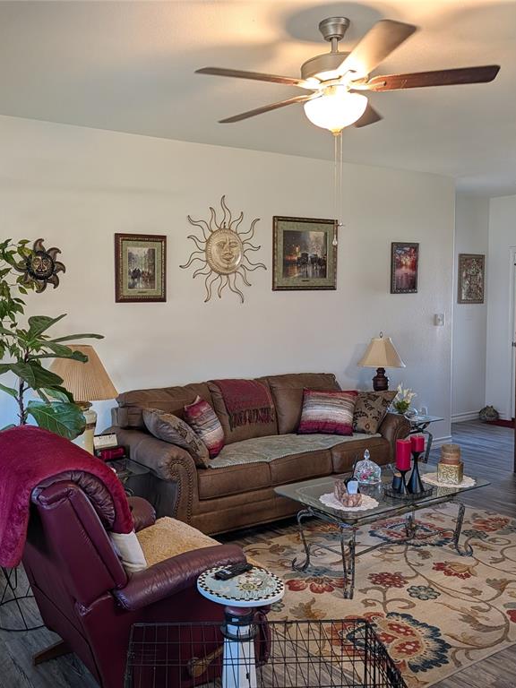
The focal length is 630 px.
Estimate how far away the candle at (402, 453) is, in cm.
358.7
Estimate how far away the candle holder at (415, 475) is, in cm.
360.3
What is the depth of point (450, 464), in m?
3.691
